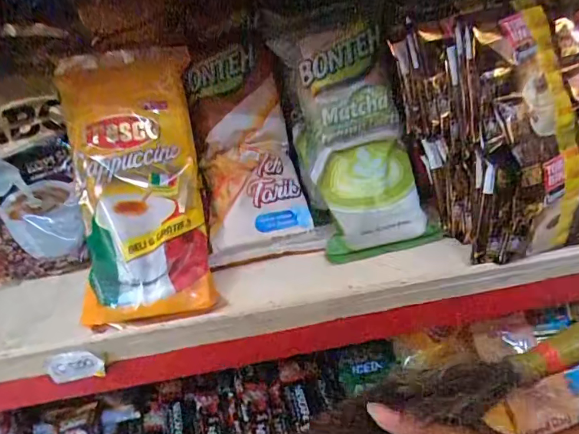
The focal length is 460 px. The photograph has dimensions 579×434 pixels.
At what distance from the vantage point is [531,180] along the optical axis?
383 mm

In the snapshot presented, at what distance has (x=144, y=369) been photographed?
418 millimetres

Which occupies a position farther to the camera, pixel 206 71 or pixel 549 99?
pixel 206 71

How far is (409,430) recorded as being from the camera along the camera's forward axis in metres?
0.292

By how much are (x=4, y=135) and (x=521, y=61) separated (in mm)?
487

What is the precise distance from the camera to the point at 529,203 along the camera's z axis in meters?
0.389

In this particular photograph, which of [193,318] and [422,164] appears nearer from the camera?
[193,318]

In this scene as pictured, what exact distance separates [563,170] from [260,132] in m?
0.291

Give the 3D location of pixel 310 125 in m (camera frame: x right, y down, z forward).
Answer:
(0.022, -0.097, 0.487)

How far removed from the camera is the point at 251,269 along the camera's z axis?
0.464 meters

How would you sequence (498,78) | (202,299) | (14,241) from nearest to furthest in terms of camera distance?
1. (498,78)
2. (202,299)
3. (14,241)

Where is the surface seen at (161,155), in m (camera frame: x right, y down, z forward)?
(-0.125, -0.060, 0.445)

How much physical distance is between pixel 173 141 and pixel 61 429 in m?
0.513

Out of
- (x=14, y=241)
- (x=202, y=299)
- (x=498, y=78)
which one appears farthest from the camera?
(x=14, y=241)

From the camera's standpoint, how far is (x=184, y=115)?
462mm

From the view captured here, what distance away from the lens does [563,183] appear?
15.39 inches

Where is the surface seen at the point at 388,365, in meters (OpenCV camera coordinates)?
(0.167, 0.252, 0.773)

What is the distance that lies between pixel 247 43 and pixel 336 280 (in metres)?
0.257

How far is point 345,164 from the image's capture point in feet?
1.560

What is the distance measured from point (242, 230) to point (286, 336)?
0.114 metres

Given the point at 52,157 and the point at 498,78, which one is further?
the point at 52,157

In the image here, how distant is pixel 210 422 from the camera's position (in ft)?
2.131

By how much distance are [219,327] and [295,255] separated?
0.113 metres
